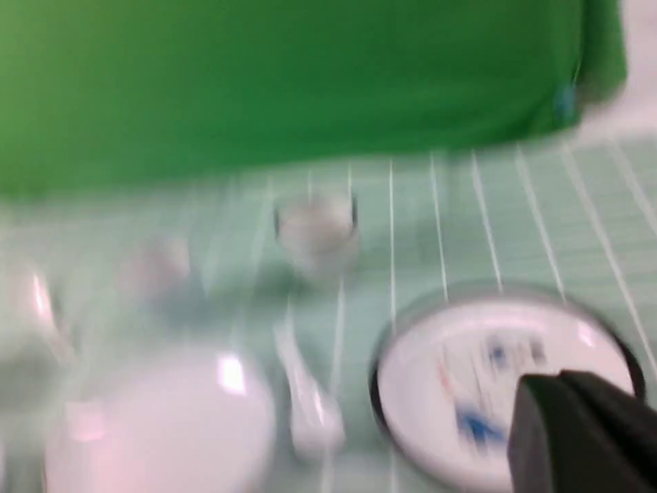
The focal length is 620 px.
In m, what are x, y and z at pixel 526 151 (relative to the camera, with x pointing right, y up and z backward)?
(0.215, 0.103, -0.678)

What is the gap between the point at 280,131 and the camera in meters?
0.725

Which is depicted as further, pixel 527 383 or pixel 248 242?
pixel 248 242

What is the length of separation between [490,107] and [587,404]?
2.084 ft

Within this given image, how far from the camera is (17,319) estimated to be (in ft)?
2.105

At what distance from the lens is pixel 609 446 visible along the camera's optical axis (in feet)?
0.281

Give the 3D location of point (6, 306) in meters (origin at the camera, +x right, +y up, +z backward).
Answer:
(-0.342, -0.064, -0.663)

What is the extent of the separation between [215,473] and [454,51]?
47.1cm

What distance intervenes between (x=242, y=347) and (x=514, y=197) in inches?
12.06

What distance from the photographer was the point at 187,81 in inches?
27.15

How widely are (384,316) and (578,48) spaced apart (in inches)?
14.23

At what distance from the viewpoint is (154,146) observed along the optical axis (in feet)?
2.457

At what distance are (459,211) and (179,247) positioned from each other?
30.1 centimetres

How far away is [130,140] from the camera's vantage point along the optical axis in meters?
0.747

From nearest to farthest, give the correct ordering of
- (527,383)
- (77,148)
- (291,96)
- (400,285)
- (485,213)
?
(527,383), (400,285), (485,213), (291,96), (77,148)

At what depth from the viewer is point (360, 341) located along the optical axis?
1.714 ft

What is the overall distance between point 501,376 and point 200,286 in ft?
1.007

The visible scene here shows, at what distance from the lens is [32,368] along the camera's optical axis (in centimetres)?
58.0

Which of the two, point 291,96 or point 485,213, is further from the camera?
point 291,96

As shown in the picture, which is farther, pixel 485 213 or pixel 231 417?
pixel 485 213

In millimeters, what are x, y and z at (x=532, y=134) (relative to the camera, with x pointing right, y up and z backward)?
(230, 126, -704)

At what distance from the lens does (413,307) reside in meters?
0.540

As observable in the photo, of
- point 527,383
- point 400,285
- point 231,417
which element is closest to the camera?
point 527,383
